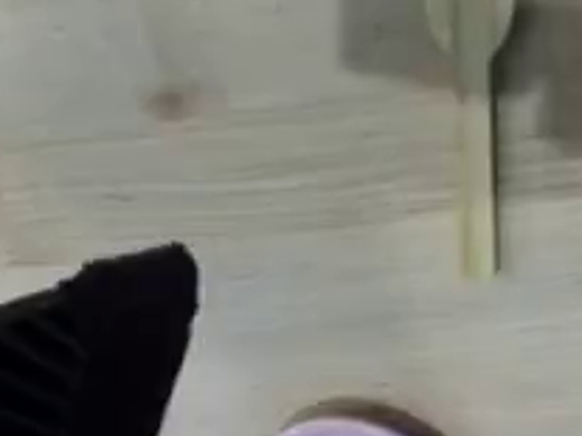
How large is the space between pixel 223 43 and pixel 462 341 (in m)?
0.124

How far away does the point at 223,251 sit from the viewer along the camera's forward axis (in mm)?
358

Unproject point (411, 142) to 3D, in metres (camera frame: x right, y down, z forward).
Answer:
(0.037, -0.023, 0.311)

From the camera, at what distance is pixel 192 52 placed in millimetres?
325

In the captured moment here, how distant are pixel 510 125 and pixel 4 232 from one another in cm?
19.5

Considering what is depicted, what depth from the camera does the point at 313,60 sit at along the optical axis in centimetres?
31.1

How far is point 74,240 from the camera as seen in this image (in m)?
0.380

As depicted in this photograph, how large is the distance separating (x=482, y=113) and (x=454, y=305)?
2.76 inches

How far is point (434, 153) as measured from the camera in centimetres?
31.0

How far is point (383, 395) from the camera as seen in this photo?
363mm

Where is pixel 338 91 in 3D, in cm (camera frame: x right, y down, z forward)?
(1.5, -3.8, 31.2)

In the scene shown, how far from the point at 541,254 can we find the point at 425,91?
0.206 feet

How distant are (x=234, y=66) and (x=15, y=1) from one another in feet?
0.249

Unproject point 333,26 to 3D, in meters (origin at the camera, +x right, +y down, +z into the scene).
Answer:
(0.013, -0.056, 0.303)

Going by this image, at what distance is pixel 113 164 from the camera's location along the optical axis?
357mm

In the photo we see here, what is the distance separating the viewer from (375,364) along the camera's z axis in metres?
0.357

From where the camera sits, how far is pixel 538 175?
300 millimetres

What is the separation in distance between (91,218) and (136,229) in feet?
0.056

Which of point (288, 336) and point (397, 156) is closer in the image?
point (397, 156)

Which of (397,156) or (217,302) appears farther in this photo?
(217,302)
